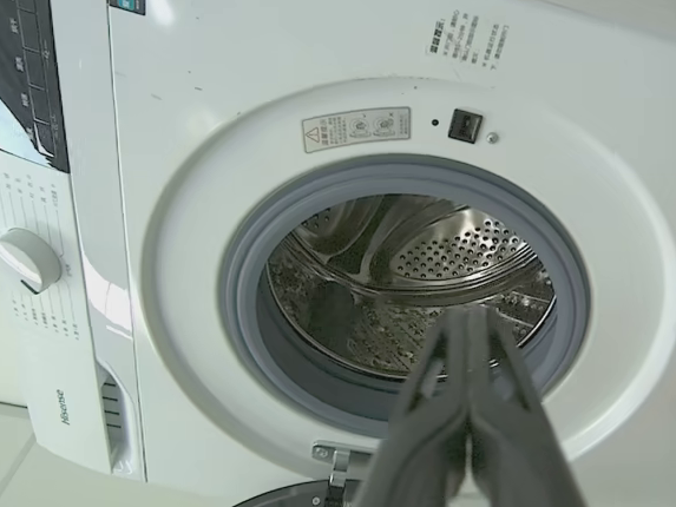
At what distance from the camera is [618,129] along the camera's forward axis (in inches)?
15.24

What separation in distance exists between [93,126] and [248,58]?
0.14 m

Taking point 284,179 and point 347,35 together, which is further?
point 284,179

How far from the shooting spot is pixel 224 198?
49.5cm

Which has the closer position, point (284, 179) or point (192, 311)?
point (284, 179)

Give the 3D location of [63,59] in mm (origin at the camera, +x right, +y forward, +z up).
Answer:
(-185, 454, 132)

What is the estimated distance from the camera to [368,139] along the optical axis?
0.45 m

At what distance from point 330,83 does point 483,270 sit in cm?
58.3

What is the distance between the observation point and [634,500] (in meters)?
0.63

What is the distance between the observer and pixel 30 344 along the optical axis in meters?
0.64

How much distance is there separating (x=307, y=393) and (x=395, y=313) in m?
0.34

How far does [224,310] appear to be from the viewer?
1.868 ft

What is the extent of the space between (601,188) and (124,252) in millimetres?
398

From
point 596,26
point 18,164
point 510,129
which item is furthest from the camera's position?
point 18,164

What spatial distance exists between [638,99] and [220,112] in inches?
11.37

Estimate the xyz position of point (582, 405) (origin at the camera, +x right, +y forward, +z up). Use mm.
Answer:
(252, 568, -158)

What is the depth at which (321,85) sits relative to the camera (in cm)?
40.9

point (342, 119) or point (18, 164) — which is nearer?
point (342, 119)

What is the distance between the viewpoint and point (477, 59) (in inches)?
14.95

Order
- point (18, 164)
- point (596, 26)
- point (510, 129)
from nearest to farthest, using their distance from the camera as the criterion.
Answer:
point (596, 26) < point (510, 129) < point (18, 164)

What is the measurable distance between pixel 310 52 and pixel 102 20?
139 mm

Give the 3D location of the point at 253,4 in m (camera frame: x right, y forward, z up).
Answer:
(-0.051, 0.389, 0.154)

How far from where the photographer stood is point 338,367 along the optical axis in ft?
2.23
